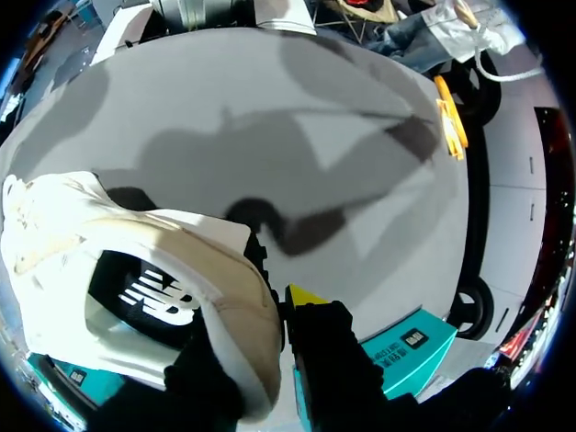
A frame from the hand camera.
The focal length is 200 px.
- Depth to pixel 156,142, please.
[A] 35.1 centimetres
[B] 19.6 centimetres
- B
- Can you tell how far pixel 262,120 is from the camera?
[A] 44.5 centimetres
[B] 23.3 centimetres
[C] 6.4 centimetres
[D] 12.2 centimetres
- B
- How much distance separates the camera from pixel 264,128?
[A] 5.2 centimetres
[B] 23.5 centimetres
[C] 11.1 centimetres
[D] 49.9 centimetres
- B
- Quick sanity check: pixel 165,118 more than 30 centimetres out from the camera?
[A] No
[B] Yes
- A
